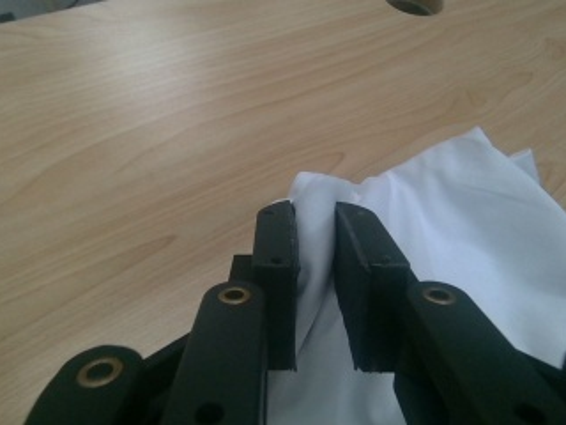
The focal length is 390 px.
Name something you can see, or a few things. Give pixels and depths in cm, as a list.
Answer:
- white garment (471,204): 19.9 cm

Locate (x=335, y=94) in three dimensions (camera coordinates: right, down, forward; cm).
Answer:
(3.1, -7.1, 23.2)

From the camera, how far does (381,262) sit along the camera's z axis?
0.079 meters

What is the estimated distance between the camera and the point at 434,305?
69mm

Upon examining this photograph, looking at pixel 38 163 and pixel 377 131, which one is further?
pixel 377 131

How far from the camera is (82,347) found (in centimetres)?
14.5

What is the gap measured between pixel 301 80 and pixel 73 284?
0.168m

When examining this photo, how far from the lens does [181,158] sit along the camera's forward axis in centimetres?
19.6

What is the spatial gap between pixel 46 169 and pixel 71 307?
7.4cm

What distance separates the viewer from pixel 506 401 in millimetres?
49

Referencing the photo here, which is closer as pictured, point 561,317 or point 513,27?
point 561,317

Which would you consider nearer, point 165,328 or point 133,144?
point 165,328

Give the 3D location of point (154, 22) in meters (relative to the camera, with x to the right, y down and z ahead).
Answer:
(-0.085, -0.126, 0.252)

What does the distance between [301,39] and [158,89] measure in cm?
10.3

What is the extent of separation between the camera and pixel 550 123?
0.239 meters

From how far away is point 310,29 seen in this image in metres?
0.265

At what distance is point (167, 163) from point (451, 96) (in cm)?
17.9

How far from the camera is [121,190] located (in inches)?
7.18
